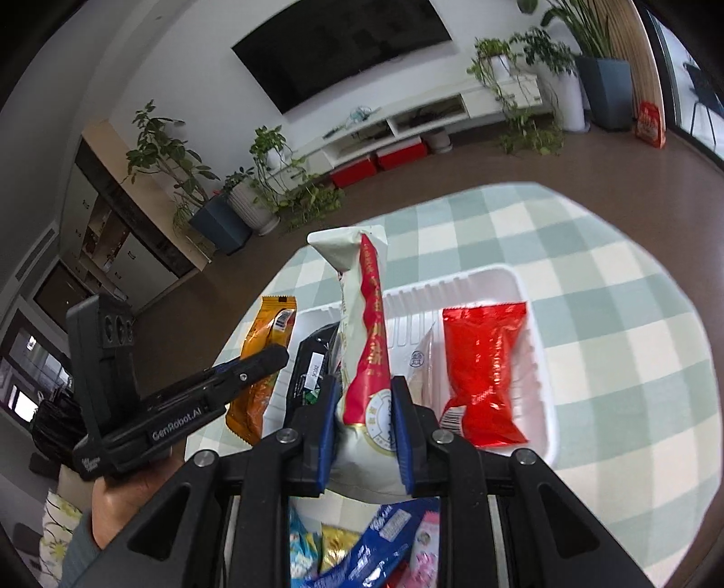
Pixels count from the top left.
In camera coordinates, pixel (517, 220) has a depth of 305 millimetres.
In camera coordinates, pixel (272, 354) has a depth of 189 millimetres.
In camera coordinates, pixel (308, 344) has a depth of 298 millimetres.
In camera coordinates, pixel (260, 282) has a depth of 1705 millimetres.
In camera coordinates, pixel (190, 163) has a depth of 1788 millimetres.
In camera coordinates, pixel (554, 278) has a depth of 236 millimetres.
